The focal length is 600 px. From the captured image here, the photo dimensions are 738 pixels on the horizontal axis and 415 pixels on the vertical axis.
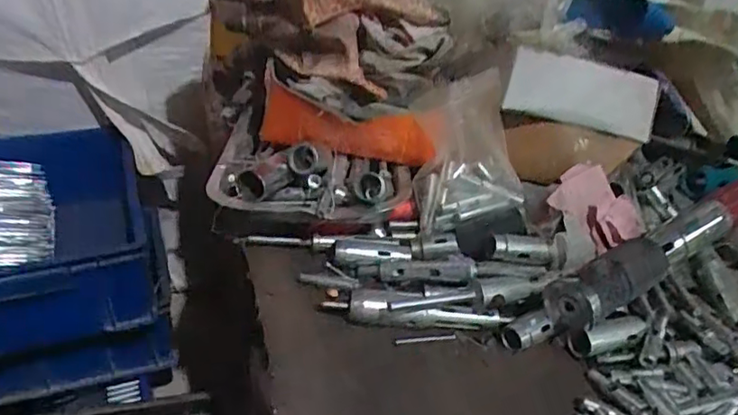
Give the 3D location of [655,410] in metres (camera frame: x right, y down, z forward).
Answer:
(0.193, 0.137, 0.407)

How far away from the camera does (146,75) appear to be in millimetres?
1010

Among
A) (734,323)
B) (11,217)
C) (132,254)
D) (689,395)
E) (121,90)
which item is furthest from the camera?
(121,90)

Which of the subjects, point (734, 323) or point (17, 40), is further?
point (17, 40)

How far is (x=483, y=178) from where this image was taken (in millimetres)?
578

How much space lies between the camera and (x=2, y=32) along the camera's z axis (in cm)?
93.2

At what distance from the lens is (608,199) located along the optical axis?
1.807 ft

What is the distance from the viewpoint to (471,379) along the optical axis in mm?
440

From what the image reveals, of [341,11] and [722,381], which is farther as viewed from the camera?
[341,11]

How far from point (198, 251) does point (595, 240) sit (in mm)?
893

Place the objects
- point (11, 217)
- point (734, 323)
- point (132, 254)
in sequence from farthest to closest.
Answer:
point (11, 217) → point (132, 254) → point (734, 323)

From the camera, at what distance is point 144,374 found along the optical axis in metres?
0.984

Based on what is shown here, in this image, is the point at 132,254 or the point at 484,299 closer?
the point at 484,299

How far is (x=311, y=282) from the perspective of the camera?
1.661 ft

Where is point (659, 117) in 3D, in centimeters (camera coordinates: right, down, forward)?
(30.8, -9.5, 64.7)

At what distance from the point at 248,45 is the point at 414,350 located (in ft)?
1.142

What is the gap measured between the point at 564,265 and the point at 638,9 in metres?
0.278

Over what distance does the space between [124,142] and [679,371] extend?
3.039 ft

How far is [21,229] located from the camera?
2.918 feet

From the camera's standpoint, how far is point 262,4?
565mm

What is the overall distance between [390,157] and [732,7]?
1.219 feet

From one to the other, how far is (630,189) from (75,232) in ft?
3.136

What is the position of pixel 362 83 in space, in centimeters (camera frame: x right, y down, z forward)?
(-0.6, -11.5, 55.8)
